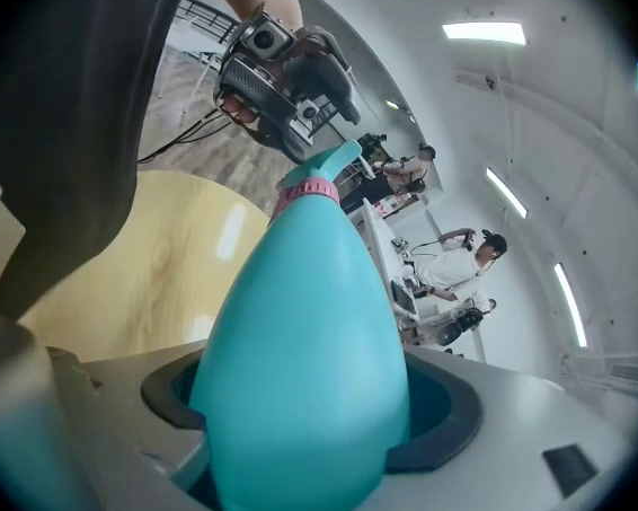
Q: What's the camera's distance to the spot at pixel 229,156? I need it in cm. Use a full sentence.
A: The spot at pixel 229,156 appears at a camera distance of 186.8 cm.
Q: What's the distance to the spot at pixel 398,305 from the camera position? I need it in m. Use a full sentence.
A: The spot at pixel 398,305 has a depth from the camera of 1.132 m.
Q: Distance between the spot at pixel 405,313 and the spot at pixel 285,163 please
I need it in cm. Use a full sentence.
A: The spot at pixel 405,313 and the spot at pixel 285,163 sit about 298.4 cm from each other.
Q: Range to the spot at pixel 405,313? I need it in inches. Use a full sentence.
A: The spot at pixel 405,313 lies at roughly 49.6 in from the camera.
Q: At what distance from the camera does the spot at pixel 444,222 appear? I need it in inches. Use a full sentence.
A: The spot at pixel 444,222 has a depth from the camera of 213.5 in.
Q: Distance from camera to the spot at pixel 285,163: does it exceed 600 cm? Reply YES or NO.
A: NO
